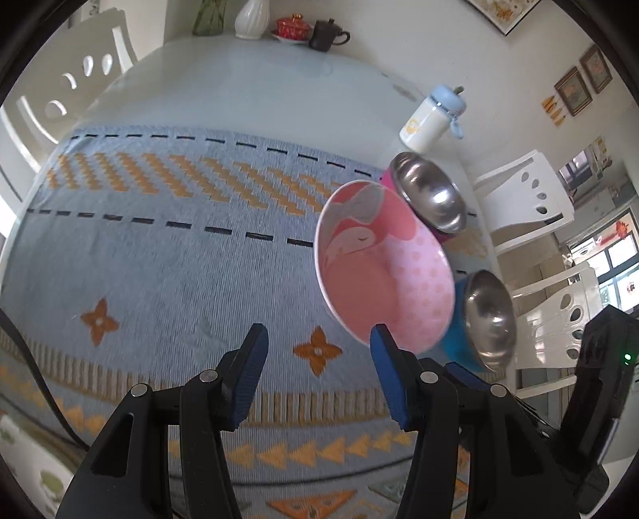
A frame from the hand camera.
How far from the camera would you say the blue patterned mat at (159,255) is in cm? 18.9 cm
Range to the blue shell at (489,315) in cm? 25.0 cm
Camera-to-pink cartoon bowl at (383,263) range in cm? 25.6 cm
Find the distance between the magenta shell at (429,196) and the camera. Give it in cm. 29.1 cm
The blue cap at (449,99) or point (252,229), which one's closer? point (252,229)
